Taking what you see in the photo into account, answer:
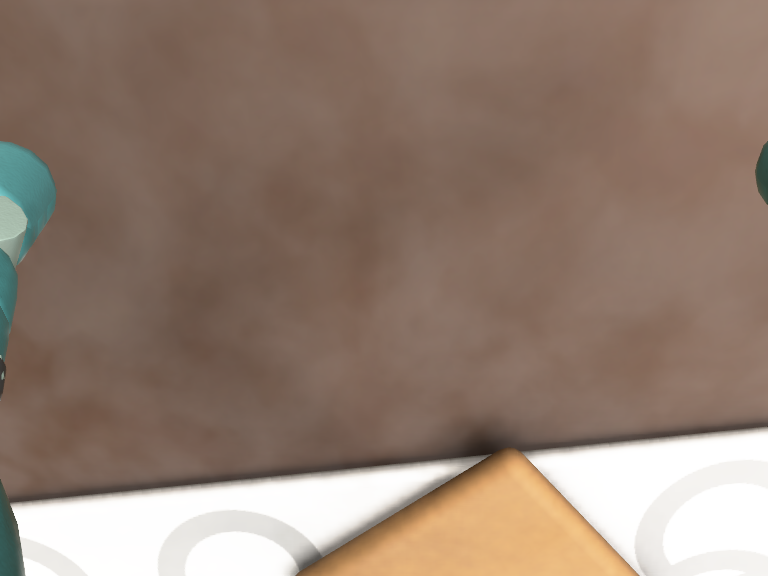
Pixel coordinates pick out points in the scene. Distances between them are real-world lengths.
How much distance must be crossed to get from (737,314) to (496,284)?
75mm

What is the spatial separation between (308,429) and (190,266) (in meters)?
0.068

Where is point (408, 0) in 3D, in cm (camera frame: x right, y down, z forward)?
(0.6, -6.9, 15.3)

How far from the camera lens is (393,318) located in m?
0.193

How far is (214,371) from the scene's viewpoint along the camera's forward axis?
20.2 cm

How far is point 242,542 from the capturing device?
226mm

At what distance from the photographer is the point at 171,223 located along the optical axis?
17.9cm

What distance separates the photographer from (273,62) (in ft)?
0.524

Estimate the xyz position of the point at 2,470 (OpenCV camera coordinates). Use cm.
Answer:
(-13.3, 6.4, 22.1)

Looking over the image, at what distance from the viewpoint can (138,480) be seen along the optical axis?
0.732ft

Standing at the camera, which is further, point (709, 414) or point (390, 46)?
point (709, 414)

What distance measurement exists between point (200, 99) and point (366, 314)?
0.076m

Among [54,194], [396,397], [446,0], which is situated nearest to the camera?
[54,194]

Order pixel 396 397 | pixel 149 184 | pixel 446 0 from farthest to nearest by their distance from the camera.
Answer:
pixel 396 397, pixel 149 184, pixel 446 0

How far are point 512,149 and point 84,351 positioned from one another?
143 millimetres

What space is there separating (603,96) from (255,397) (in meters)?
0.137

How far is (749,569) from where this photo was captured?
232mm

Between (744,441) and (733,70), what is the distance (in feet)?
0.387

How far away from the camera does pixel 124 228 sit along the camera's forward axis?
0.180 m

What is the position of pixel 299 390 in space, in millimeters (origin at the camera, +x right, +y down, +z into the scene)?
(-27, 33, 206)

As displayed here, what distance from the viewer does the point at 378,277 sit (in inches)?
7.36

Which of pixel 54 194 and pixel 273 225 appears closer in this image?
pixel 54 194

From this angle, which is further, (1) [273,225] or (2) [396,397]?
(2) [396,397]
